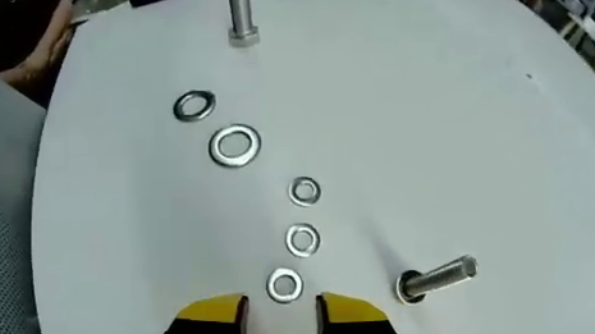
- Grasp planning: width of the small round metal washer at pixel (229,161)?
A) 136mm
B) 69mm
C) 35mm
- C
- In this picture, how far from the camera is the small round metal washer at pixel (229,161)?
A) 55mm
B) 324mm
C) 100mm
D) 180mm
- D
